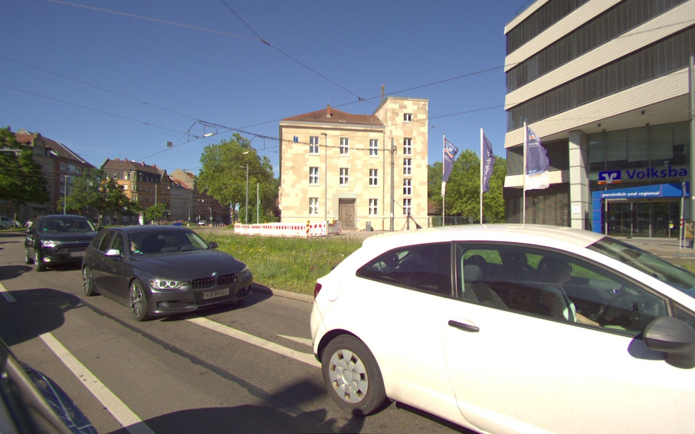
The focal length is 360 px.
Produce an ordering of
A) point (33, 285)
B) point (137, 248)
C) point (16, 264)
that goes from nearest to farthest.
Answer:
point (137, 248)
point (33, 285)
point (16, 264)

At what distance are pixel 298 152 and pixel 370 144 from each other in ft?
30.4

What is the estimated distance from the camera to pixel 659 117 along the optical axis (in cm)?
2488

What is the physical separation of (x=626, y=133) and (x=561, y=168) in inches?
197

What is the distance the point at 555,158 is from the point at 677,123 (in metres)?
7.99

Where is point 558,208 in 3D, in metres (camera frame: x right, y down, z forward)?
(19.49, -0.62, 32.53)

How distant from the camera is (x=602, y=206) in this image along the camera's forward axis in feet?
88.7

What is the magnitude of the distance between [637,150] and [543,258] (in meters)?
33.0

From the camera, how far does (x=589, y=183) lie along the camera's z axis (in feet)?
96.8

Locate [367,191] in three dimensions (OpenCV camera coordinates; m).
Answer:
(3.11, -2.83, 43.27)

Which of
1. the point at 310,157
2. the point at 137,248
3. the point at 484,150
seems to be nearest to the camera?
the point at 137,248

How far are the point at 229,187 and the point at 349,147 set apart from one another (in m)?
27.5

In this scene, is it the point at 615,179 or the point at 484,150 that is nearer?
the point at 484,150

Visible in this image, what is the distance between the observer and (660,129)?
87.1ft

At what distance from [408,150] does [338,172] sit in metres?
11.3

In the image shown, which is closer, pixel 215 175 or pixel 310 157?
pixel 310 157

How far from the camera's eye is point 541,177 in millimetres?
20776

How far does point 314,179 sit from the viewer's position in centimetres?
4258

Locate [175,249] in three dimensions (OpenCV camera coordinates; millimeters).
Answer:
(-3459, 679, 7491)

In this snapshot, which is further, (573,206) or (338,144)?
(338,144)

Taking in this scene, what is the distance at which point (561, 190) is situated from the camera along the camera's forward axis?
31.8m

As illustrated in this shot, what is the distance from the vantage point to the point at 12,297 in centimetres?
726

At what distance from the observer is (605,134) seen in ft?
93.8
